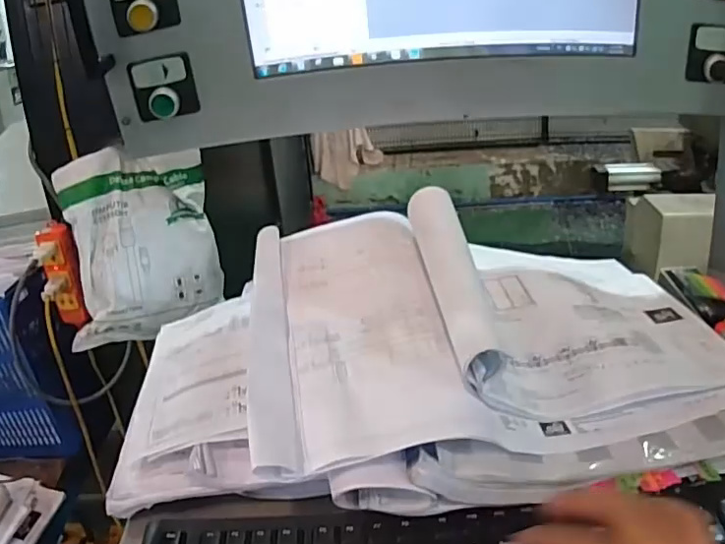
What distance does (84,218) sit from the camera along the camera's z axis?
72.2 centimetres

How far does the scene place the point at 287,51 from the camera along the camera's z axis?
0.505 metres

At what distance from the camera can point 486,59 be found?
0.504 metres

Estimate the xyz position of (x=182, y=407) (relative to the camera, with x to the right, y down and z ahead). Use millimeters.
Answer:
(-155, 113, 494)

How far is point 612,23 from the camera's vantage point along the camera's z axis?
477mm

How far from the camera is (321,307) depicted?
0.502 meters

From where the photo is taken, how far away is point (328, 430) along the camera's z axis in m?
0.384

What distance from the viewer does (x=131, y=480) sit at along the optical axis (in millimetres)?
451

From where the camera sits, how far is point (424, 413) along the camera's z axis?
1.262ft

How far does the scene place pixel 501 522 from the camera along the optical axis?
1.228 ft
